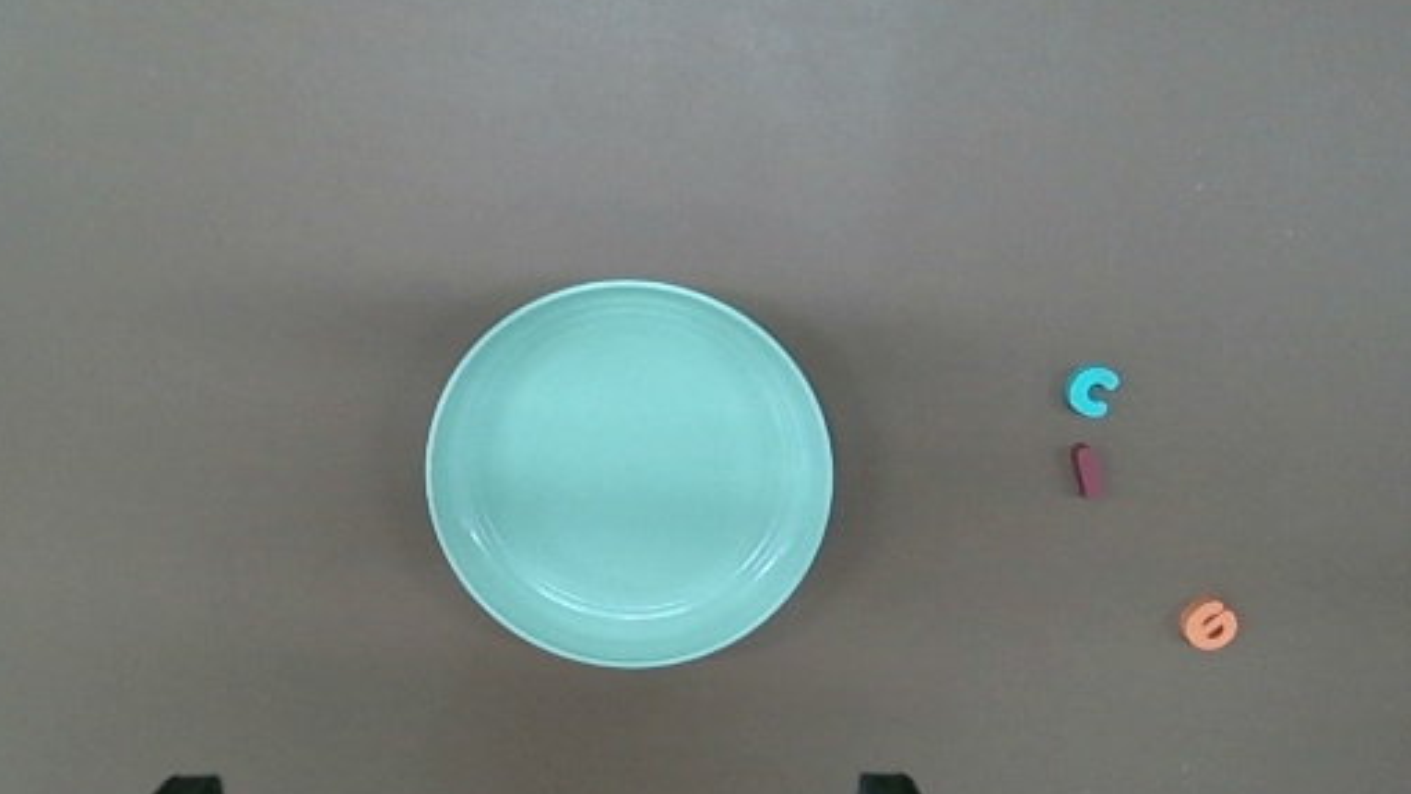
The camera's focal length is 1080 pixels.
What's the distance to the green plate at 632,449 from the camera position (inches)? Roughly 21.2 in from the viewpoint.
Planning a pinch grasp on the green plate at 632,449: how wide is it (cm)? Close to 19.7 cm.
